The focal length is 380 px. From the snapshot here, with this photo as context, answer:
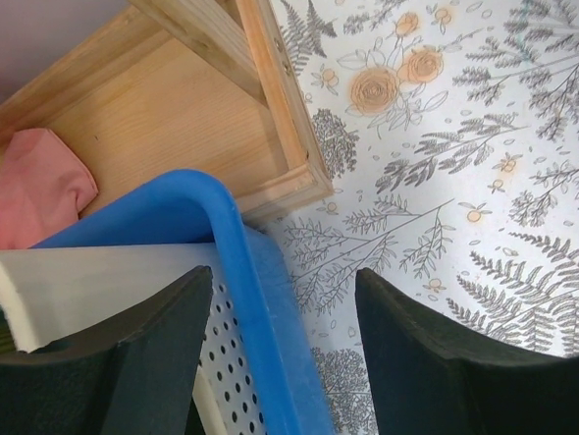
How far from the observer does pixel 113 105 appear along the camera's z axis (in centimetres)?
43.0

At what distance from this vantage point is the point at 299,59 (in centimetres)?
34.5

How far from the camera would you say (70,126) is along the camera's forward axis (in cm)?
45.6

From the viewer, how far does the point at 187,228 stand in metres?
0.26

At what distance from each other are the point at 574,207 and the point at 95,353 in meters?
0.29

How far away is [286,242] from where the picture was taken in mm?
333

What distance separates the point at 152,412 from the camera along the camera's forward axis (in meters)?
0.09

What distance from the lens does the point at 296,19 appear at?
35.0 centimetres

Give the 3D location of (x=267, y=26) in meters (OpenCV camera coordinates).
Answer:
(-0.018, -0.155, 0.311)

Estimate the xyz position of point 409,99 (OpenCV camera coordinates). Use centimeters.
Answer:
(9.5, -9.3, 30.2)

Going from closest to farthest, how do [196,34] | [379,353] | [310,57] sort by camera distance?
[379,353] → [196,34] → [310,57]

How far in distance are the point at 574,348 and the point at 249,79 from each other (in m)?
0.29

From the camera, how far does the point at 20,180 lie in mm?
451

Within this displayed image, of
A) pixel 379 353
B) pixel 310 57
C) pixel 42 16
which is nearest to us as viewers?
pixel 379 353

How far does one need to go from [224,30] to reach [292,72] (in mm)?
86

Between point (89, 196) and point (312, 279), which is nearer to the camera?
point (312, 279)

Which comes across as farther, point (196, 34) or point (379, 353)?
point (196, 34)

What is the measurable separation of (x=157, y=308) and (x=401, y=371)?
0.06m

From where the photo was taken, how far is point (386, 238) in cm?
29.8

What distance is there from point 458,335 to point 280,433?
0.444ft

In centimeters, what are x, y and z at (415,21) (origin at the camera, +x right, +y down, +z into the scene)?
(10.1, -15.7, 30.6)

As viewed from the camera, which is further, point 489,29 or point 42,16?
point 42,16

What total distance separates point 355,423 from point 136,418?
0.26 m
